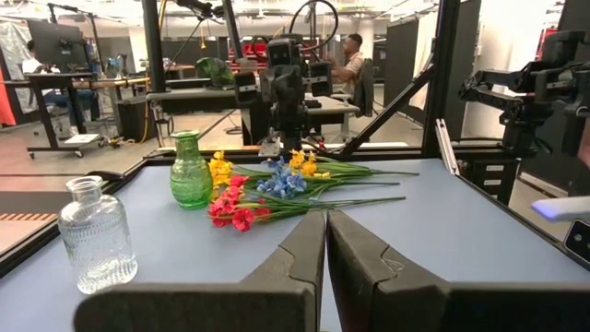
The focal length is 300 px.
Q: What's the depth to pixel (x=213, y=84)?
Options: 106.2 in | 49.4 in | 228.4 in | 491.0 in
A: 49.4 in
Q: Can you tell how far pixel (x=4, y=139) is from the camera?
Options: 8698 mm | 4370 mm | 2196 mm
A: 4370 mm
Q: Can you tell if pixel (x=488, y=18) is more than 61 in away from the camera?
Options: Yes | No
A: Yes
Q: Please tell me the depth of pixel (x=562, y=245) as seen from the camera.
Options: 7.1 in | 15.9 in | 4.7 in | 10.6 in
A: 15.9 in
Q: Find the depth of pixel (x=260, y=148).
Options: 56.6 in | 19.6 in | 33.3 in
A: 33.3 in
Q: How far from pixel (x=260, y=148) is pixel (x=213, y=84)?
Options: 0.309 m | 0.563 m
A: 0.563 m
